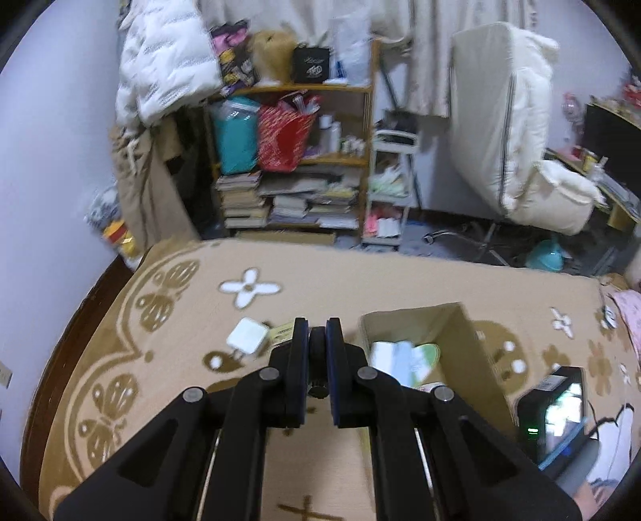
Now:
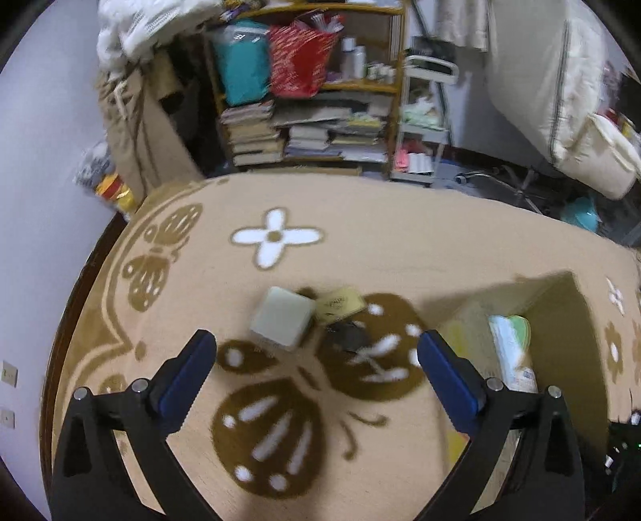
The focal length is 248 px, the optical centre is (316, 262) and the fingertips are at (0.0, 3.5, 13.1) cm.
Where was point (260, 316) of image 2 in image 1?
[233, 334]
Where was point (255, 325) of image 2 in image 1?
[230, 340]
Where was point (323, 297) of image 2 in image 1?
[277, 327]
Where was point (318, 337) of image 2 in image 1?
[270, 352]
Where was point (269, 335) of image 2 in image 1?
[238, 346]
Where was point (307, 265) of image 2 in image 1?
[268, 308]
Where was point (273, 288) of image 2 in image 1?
[244, 318]
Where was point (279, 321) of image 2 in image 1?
[246, 336]
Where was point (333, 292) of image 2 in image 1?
[284, 324]
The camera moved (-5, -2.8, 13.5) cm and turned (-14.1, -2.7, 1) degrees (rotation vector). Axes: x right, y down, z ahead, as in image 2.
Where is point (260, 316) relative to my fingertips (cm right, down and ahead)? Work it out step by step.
Match in image 1: (233, 334)
Lens distortion: too large to triangulate
Estimated depth ≈ 22.6 cm
Right of the camera ≈ -5.3 cm
Down from the camera ≈ 5.1 cm
From the fingertips = (right, down, depth) - fingertips = (-5.3, 5.1, 22.6) - (0.0, 3.5, 13.1) = (-5.3, 1.6, 9.5) cm
Between the fingers? no
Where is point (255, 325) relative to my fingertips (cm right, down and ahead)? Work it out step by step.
Match in image 1: (230, 340)
Lens distortion: too large to triangulate
Estimated depth ≈ 22.1 cm
Right of the camera ≈ -5.7 cm
Down from the camera ≈ 5.9 cm
From the fingertips = (right, down, depth) - fingertips = (-5.7, 5.9, 22.1) - (0.0, 3.5, 13.1) = (-5.7, 2.4, 9.0) cm
Between the fingers? no
